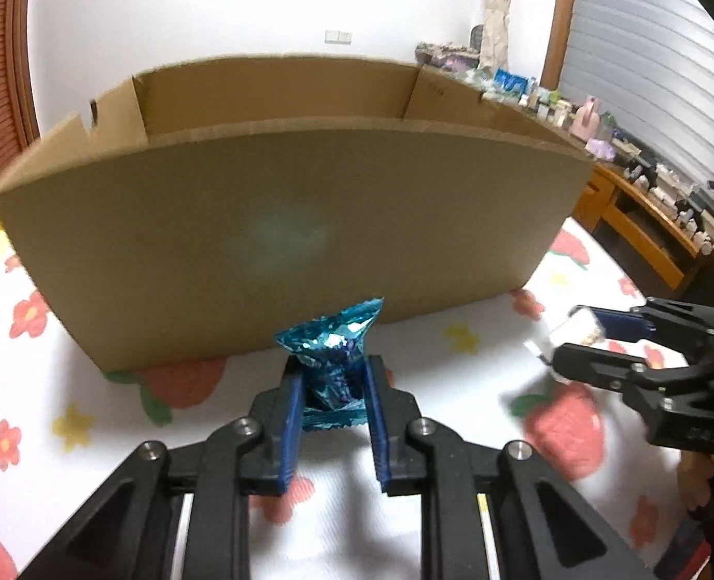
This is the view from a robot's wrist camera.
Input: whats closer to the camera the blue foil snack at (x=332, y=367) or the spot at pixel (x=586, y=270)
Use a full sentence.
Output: For the blue foil snack at (x=332, y=367) versus the spot at pixel (x=586, y=270), closer to the camera is the blue foil snack at (x=332, y=367).
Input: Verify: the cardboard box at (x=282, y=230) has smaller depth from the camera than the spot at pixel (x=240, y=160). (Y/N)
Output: N
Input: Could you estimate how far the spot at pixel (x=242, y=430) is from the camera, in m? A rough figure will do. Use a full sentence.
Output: The z-distance from the camera to the spot at pixel (x=242, y=430) is 0.07 m.
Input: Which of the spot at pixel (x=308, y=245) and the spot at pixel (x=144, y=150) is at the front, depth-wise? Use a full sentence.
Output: Of the spot at pixel (x=308, y=245) and the spot at pixel (x=144, y=150), nearest the camera position is the spot at pixel (x=144, y=150).
